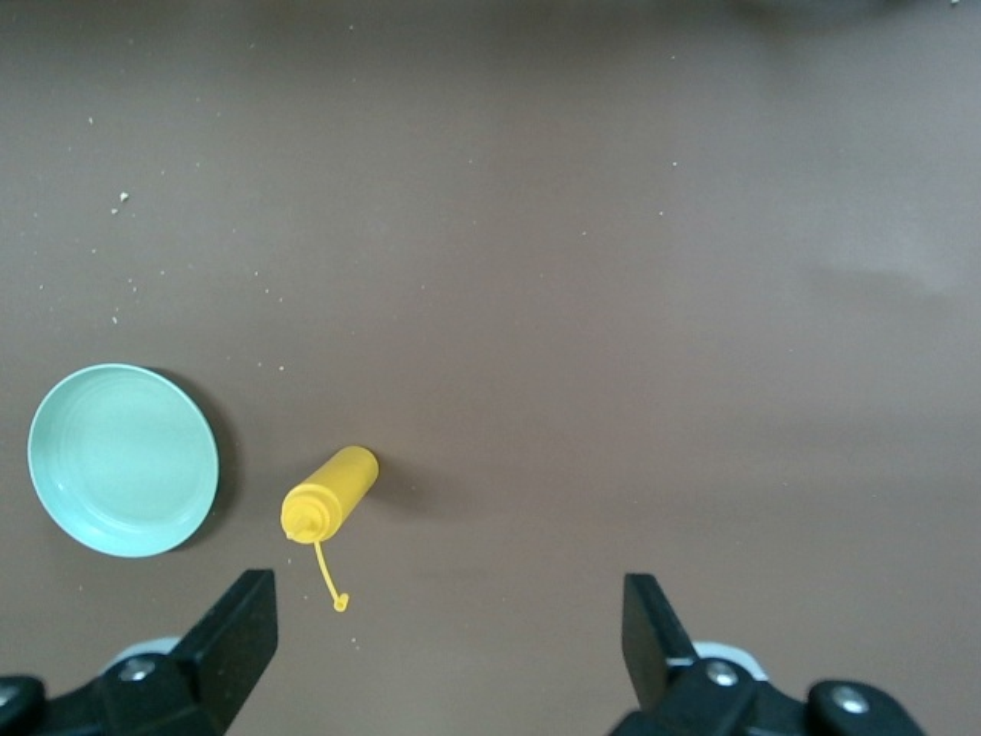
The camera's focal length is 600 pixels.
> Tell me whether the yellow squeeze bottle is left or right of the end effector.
left
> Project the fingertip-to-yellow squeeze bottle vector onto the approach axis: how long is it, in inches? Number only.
11.4
